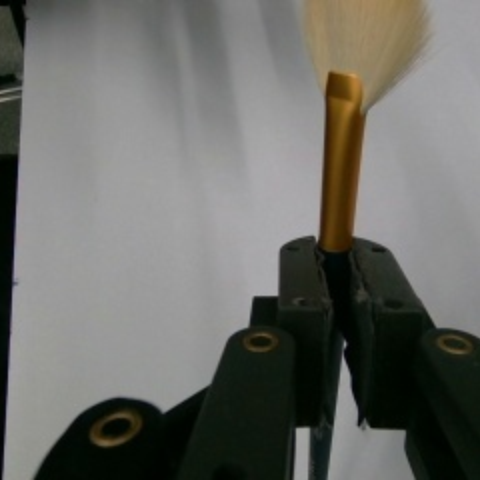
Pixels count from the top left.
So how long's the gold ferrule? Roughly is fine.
4 centimeters.
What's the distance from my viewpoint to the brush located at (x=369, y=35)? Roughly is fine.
8 centimeters.
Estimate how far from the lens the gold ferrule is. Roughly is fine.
8 centimeters.
